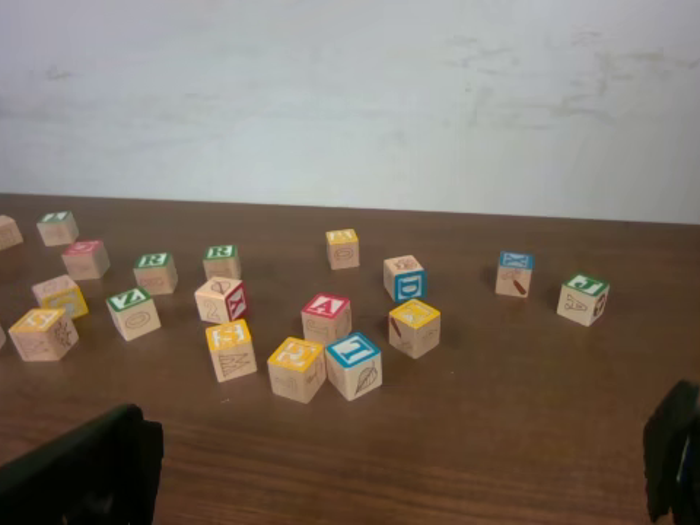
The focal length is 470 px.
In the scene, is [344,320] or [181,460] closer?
[181,460]

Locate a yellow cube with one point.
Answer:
[295,362]

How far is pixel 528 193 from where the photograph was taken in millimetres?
595

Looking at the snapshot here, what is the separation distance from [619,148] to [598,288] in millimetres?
243

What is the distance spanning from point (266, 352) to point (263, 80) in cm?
36.6

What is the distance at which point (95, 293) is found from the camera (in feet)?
1.611

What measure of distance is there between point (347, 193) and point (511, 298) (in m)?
0.287

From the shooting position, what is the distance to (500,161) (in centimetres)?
58.3

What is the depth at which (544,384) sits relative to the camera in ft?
1.120

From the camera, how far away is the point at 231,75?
0.603 m

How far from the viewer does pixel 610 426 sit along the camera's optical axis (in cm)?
30.4

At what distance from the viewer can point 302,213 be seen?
25.40 inches

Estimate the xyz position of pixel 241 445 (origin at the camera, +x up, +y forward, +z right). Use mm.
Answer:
(-118, 311, -70)

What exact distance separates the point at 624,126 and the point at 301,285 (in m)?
0.417

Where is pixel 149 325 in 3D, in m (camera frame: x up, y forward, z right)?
(-0.056, 0.428, -0.176)

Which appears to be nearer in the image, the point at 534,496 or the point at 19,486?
the point at 19,486

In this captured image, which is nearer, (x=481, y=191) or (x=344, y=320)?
(x=344, y=320)

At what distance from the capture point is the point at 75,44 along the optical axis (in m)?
0.628

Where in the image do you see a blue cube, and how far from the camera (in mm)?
(353, 362), 330 mm
